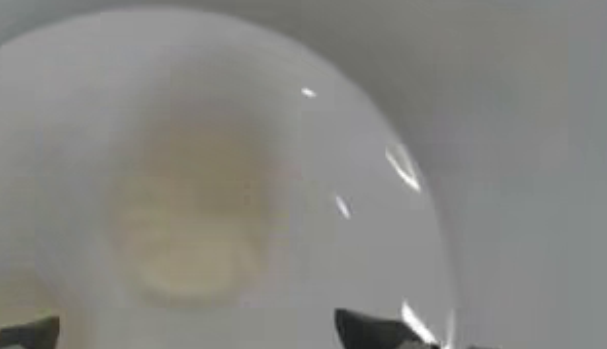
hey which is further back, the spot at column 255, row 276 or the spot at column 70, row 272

spot at column 255, row 276

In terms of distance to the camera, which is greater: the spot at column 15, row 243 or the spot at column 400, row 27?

spot at column 400, row 27

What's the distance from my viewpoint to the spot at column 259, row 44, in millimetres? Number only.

322

